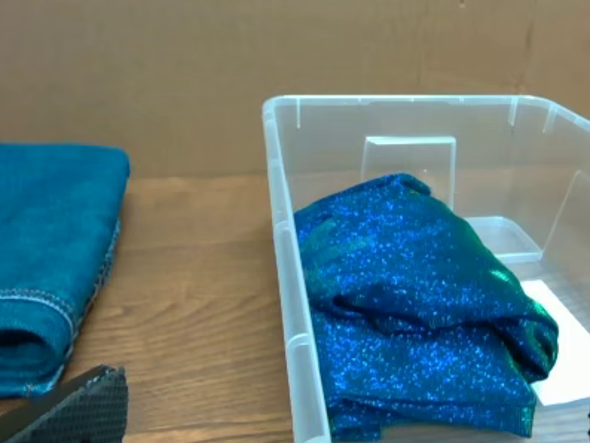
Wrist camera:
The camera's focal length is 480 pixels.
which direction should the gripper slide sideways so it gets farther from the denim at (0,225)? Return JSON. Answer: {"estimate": "right"}
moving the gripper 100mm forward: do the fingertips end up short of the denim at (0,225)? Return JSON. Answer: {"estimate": true}
